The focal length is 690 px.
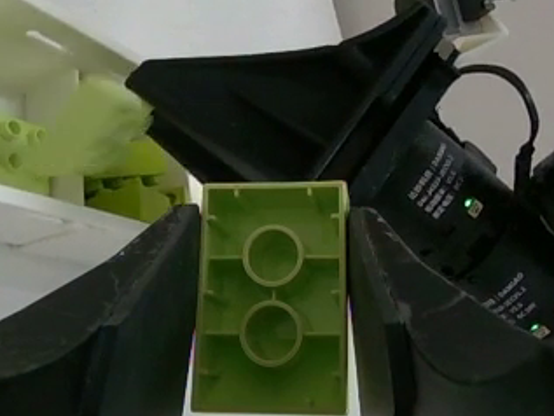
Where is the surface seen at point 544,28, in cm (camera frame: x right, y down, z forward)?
(33.4, -22.4, 82.1)

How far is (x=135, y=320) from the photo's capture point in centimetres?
9.1

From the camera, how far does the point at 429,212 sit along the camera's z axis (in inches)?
10.98

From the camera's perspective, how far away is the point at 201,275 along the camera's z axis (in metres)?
0.143

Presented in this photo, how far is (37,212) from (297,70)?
0.114 m

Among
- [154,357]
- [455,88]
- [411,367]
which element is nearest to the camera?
[411,367]

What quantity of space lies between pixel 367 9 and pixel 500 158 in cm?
28.5

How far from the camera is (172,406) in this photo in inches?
4.51

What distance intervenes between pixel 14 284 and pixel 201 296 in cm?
21.1

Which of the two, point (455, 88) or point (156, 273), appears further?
point (455, 88)

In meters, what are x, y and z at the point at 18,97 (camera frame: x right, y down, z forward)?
(-0.131, -0.057, 0.348)

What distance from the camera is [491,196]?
0.283 m

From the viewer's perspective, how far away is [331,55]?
0.263m

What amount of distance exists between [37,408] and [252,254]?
9.0cm

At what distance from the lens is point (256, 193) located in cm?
15.1

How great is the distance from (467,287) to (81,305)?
0.723 ft

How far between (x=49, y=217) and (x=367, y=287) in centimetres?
19.6

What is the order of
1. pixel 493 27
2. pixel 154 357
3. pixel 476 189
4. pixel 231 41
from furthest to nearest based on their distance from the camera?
pixel 231 41
pixel 493 27
pixel 476 189
pixel 154 357

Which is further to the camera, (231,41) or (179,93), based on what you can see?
(231,41)

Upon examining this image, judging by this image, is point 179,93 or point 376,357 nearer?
point 376,357

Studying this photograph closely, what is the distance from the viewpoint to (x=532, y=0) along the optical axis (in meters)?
0.830

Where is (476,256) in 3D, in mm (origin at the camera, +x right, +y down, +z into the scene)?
(83, 20, 282)

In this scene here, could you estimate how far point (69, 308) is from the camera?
0.302 ft
